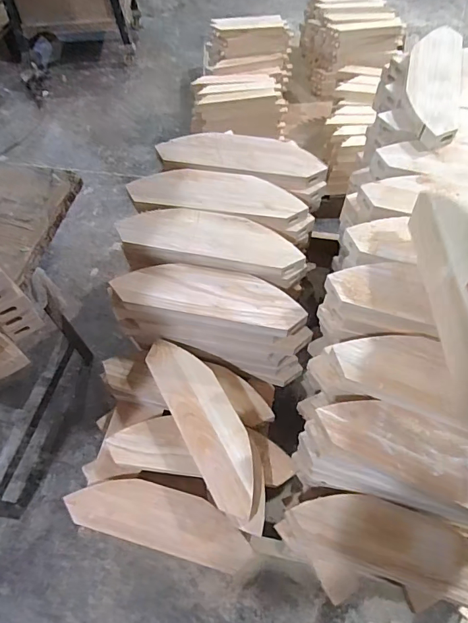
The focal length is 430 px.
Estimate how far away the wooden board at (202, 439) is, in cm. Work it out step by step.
Edge pixels: (159, 339), (249, 520)
Physical size ~ 33.1 cm
Apparent size = sqrt((249 - 159)**2 + (520 - 339)**2) = 202 px
Depth = focal length * physical size / apparent size = 430 * 33.1 / 202 = 70.5 cm
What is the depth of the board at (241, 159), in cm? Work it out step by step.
Edge pixels: (158, 144), (327, 175)
Physical size ~ 33.9 cm
Apparent size = sqrt((327 - 158)**2 + (175 - 144)**2) = 172 px
Depth = focal length * physical size / apparent size = 430 * 33.9 / 172 = 84.8 cm
